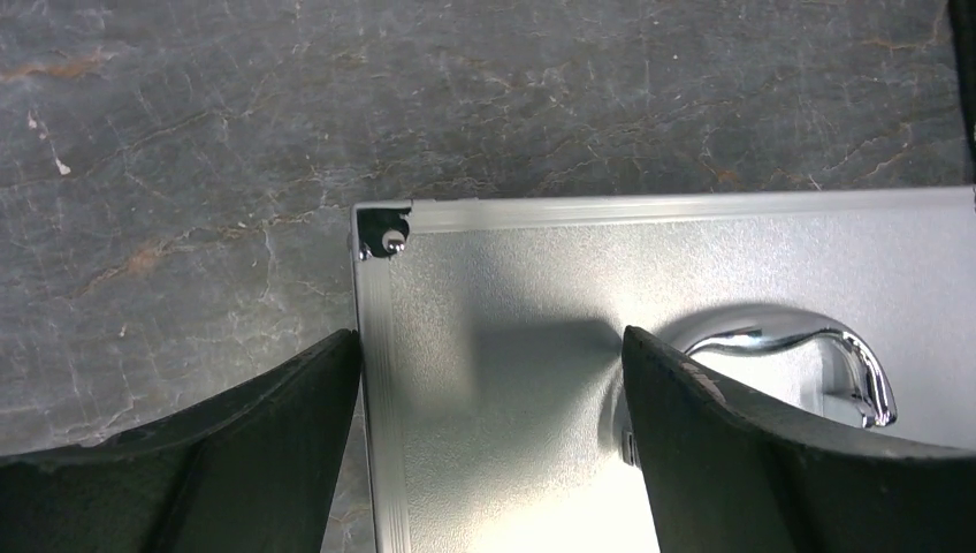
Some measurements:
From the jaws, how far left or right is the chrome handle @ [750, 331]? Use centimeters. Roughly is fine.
9 to the right

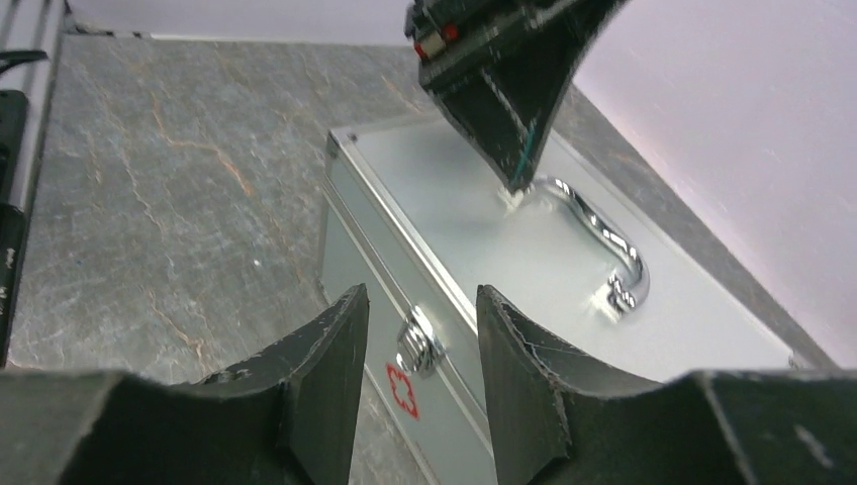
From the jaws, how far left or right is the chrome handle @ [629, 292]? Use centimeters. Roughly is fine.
10 to the right

